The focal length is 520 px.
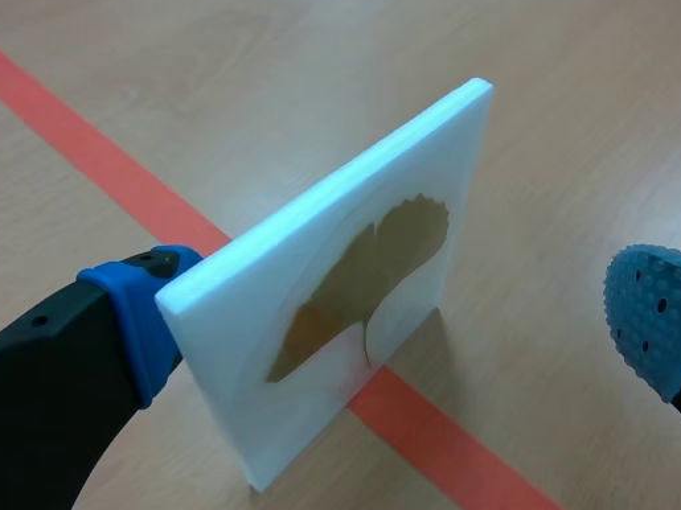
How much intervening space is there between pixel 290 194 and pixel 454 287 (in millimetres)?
75

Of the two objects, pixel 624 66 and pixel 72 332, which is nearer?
pixel 72 332

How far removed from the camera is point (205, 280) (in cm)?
7.8

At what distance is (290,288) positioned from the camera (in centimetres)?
9.2

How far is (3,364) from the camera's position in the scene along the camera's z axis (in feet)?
0.23

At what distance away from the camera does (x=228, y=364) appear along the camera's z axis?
0.301 ft

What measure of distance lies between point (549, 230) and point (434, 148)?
115mm

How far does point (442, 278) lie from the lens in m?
0.17

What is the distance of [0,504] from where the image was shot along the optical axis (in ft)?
0.23

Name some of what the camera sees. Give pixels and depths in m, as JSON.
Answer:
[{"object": "upright ginkgo-leaf card", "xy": [337, 267], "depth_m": 0.105}]

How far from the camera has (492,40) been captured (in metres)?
0.26

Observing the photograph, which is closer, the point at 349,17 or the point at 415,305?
the point at 415,305

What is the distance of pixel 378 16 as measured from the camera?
272 millimetres

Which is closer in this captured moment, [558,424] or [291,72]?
[558,424]

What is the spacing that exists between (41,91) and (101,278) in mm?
200

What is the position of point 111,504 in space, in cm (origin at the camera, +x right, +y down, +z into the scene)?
(-6.5, 7.1, 15.2)

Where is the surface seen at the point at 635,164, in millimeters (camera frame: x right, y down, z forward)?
(128, -39, 218)

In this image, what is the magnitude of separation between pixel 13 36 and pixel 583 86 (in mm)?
283
